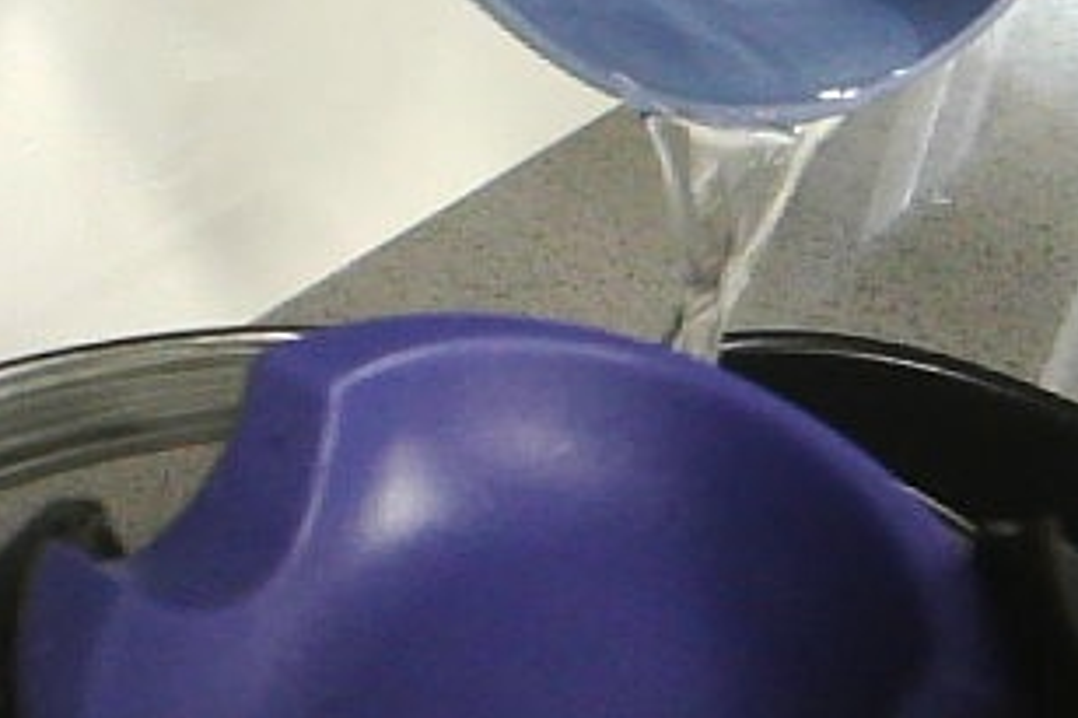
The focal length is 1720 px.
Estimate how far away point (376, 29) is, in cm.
53.7
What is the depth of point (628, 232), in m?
0.63
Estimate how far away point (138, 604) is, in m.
0.09
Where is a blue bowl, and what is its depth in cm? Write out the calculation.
Pixel: (544, 705)
Opposite edges: (19, 688), (1006, 688)
Apparent size = 1006 − 19 = 987 px
Real size ≈ 5.2 cm
Depth = focal length × real size / apparent size = 1720 × 5.2 / 987 = 9.1 cm
